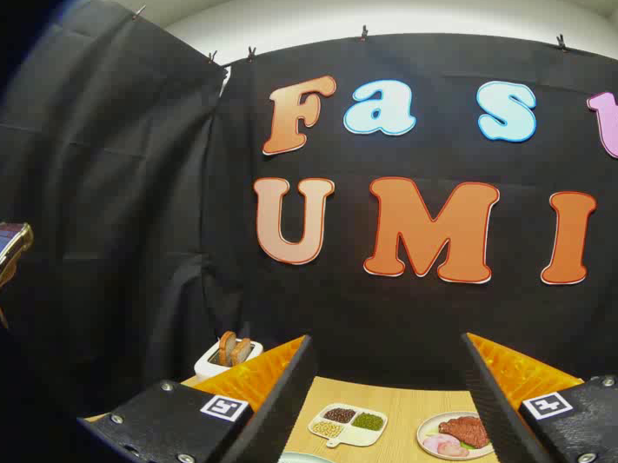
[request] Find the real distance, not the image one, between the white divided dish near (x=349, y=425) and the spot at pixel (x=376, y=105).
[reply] 103.0 centimeters
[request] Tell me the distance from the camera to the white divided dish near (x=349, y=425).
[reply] 51.6 centimeters
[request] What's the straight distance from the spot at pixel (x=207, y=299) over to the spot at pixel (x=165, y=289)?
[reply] 18.2 centimeters
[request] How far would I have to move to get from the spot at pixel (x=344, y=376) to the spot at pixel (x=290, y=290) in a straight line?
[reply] 39.2 centimeters
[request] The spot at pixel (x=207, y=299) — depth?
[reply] 106.2 centimeters
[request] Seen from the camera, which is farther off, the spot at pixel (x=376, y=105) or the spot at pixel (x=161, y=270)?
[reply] The spot at pixel (x=161, y=270)
